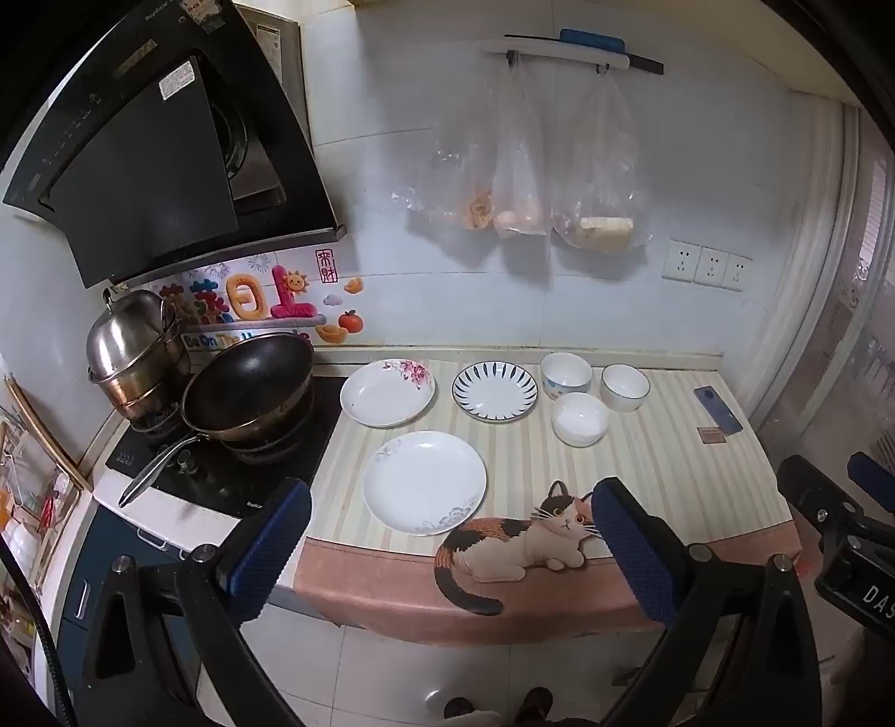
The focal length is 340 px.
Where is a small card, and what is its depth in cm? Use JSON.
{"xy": [712, 434], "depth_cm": 60.6}
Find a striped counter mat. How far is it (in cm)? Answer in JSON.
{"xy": [660, 465], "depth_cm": 57.0}
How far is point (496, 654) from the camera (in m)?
0.90
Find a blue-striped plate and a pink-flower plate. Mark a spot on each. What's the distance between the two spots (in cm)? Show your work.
Blue-striped plate: pixel (494, 391), depth: about 75.3 cm
Pink-flower plate: pixel (387, 392), depth: about 76.6 cm
Offset across the image: about 23.7 cm
Depth offset = 76.6 - 75.3 = 1.3 cm
Straight-line distance = sqrt(offset across the image^2 + depth offset^2) = sqrt(23.7^2 + 1.3^2) = 23.7 cm
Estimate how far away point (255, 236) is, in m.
0.55
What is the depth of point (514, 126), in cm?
42.2
